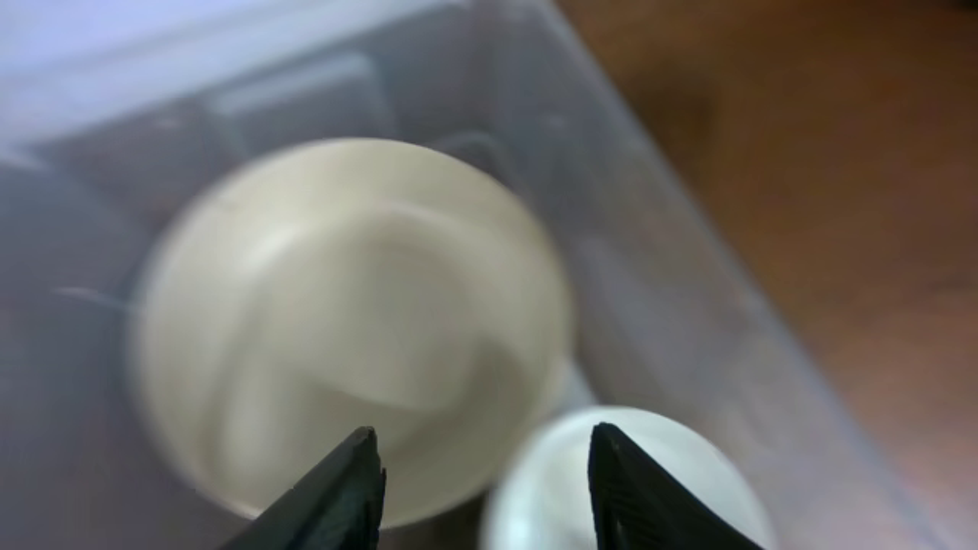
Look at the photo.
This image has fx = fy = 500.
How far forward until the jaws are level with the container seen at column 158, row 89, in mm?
Roughly 199 millimeters

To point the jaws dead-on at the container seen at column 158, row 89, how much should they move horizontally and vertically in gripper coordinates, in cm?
17.1 centimeters to the left and 4.7 centimeters up

